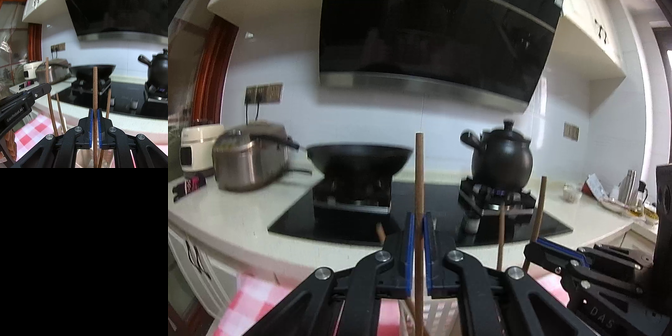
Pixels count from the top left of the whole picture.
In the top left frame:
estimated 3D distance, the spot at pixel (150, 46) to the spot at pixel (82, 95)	67.9 centimetres
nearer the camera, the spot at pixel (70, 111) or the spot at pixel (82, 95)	the spot at pixel (70, 111)
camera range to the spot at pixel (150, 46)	56.9 centimetres
